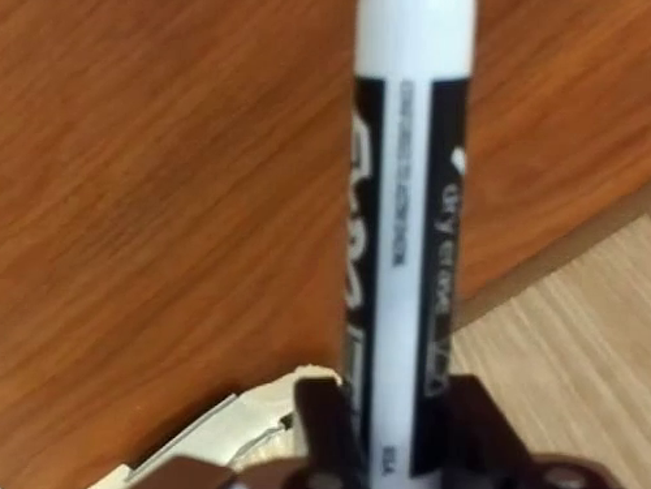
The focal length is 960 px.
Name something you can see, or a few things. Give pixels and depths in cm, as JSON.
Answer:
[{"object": "pen", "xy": [412, 189], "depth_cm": 13.9}]

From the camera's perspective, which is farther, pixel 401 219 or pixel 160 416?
pixel 160 416

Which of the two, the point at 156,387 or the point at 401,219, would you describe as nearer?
the point at 401,219

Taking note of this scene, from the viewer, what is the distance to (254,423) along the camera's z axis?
0.958 feet

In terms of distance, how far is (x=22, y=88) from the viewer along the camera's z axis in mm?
223

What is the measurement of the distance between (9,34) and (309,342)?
12.4cm

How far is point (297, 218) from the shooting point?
0.260 meters

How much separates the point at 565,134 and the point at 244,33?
0.092 metres

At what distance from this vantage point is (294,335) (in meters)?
0.285

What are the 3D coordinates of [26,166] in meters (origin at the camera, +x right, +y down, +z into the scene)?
(-0.074, -0.019, 0.235)

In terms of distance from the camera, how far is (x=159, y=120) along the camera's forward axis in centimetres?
23.5

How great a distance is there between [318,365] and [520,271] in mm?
66

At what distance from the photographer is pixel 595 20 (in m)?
0.245

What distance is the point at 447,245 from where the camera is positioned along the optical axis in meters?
0.144

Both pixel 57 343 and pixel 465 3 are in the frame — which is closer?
pixel 465 3

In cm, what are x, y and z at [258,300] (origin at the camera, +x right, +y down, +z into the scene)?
(-2.0, 1.6, 27.4)

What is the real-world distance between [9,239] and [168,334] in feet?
0.180

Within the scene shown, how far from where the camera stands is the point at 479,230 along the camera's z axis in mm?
276
